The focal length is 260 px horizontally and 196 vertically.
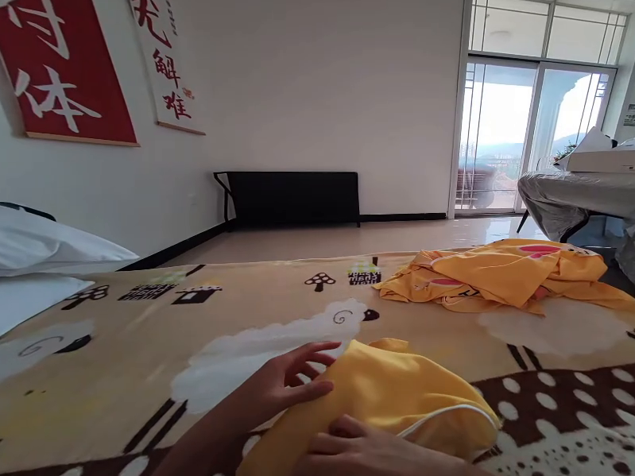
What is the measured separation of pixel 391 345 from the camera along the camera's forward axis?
443 millimetres

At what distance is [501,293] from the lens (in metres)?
0.524

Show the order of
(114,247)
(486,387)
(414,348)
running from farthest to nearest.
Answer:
(114,247) → (414,348) → (486,387)

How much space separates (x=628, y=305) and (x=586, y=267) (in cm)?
13.9

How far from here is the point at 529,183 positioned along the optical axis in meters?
1.222

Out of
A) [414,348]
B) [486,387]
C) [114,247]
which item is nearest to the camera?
[486,387]

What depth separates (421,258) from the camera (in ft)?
2.468

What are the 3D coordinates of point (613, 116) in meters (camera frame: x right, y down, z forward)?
(3.137, -1.748, 1.787)

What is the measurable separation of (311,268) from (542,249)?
734 mm

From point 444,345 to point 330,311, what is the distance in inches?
11.11

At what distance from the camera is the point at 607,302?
45.8cm

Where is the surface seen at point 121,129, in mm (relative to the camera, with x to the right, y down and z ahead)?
(-974, -761, 1664)

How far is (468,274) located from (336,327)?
35.6 cm

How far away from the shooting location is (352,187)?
91.76 inches

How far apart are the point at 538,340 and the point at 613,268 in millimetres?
1686

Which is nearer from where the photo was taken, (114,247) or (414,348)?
(414,348)

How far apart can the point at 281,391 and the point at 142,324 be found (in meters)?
0.563

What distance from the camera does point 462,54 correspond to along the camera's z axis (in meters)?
1.700

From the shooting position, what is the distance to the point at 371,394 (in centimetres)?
31.3

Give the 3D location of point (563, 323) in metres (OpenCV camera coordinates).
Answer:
(0.514, 0.256, 0.444)

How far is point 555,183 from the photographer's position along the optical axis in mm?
1016

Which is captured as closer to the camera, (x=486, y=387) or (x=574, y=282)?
(x=486, y=387)
